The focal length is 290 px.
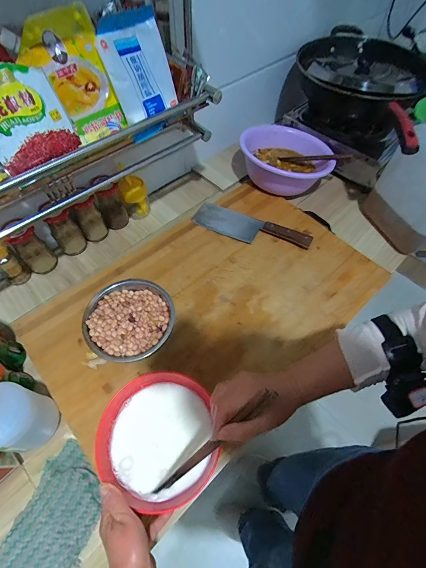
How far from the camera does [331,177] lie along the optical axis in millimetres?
829

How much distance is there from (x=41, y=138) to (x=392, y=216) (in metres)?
0.729

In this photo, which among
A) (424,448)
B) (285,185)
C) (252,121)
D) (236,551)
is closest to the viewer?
(424,448)

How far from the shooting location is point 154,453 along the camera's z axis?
0.415 m

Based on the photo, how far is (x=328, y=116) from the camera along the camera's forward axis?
813 millimetres

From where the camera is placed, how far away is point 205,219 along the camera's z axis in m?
0.721

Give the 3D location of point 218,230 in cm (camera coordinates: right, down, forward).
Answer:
(1.4, -13.0, 70.1)

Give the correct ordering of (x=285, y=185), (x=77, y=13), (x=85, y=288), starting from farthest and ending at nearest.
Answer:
(x=285, y=185), (x=85, y=288), (x=77, y=13)

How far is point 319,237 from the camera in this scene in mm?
693

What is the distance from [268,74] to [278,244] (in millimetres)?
654

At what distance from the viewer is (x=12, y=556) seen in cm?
39.9

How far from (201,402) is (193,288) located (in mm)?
247

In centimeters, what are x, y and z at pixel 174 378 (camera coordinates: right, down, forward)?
(-6.0, 14.8, 45.2)

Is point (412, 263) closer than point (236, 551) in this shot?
No

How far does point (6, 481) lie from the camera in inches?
17.72

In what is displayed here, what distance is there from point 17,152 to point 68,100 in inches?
4.38

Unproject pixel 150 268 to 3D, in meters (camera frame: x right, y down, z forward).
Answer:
(-0.140, -0.035, 0.638)

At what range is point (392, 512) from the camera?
0.900 ft

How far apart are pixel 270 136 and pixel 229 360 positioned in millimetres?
690

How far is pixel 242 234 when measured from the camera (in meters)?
0.684

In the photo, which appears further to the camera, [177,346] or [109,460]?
[177,346]

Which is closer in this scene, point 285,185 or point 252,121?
point 285,185

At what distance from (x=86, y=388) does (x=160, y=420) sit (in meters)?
0.157
